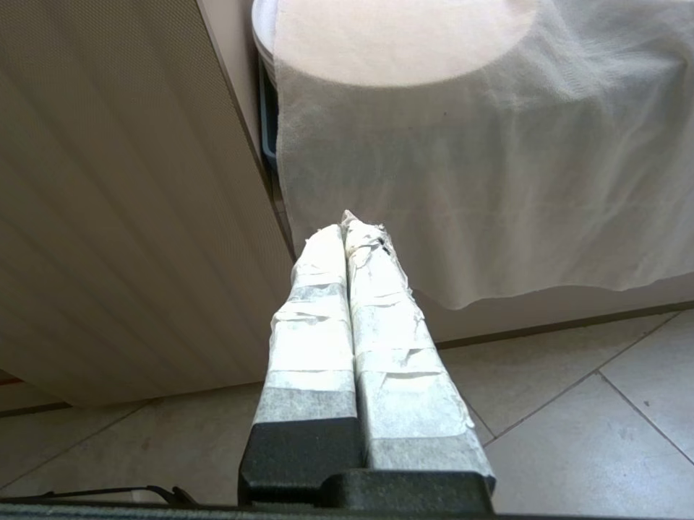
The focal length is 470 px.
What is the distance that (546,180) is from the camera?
0.431 m

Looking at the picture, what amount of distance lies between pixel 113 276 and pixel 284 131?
219mm

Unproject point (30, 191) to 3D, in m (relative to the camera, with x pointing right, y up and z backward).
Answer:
(-0.237, 0.052, -0.327)

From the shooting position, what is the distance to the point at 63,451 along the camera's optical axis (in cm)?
72.1

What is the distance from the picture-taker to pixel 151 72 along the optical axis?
266 mm

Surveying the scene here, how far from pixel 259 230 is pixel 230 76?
0.143 meters

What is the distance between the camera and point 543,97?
37.2 cm

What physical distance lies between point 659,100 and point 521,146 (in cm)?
11.8

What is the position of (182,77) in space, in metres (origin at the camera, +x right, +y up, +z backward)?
(-0.100, 0.110, -0.273)

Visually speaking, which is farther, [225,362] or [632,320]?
[632,320]

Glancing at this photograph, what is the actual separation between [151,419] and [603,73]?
75.4 centimetres

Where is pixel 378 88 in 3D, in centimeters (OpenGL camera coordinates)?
(2.3, 12.8, -35.0)

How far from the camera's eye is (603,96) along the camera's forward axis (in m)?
0.379

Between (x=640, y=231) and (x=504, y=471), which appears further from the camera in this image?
(x=504, y=471)

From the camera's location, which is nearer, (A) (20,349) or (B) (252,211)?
(B) (252,211)

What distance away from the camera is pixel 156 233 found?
387mm

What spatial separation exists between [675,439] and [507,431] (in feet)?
0.700

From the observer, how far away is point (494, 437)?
26.51 inches

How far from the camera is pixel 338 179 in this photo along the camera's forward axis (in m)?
0.395

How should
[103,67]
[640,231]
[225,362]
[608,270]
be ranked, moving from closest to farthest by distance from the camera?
[103,67] → [640,231] → [608,270] → [225,362]

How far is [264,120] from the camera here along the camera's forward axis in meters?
0.382

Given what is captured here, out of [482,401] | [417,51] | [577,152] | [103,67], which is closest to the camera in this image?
[103,67]
